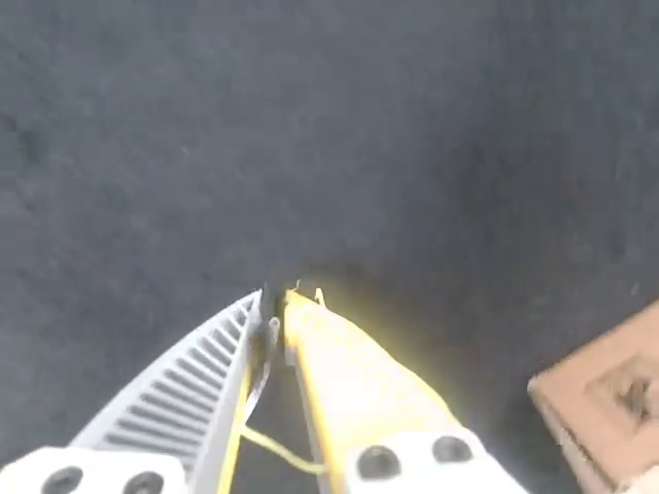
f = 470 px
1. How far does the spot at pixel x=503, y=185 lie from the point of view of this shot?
Roughly 16.3 centimeters
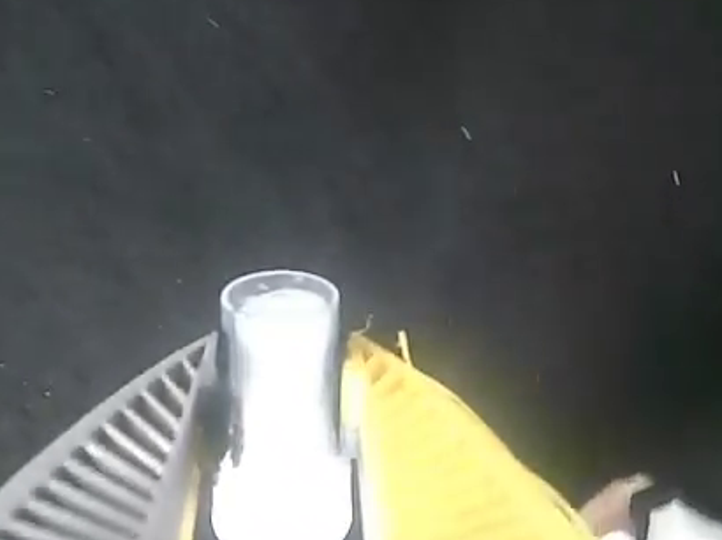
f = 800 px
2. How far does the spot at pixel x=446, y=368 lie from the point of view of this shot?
Roughly 25.2 centimeters
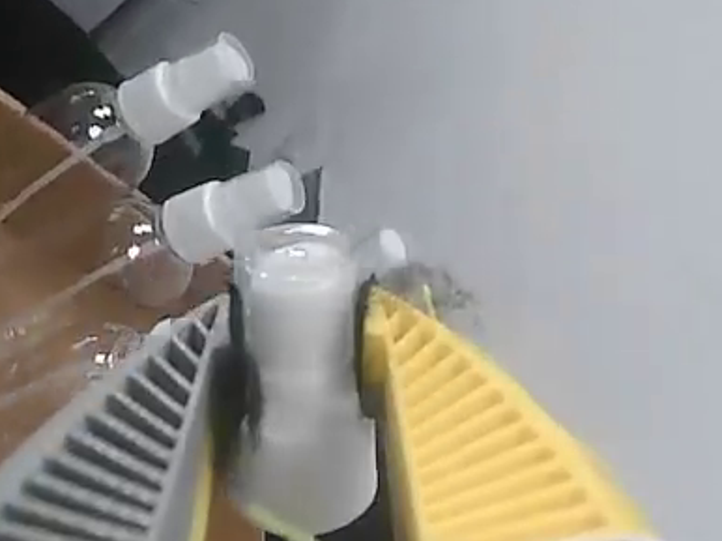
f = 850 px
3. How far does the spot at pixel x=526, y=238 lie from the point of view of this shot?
Roughly 117.2 centimeters
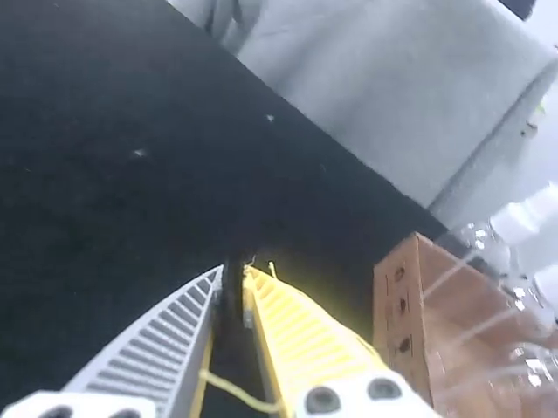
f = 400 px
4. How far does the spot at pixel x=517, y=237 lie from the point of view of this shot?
Roughly 25.7 centimeters
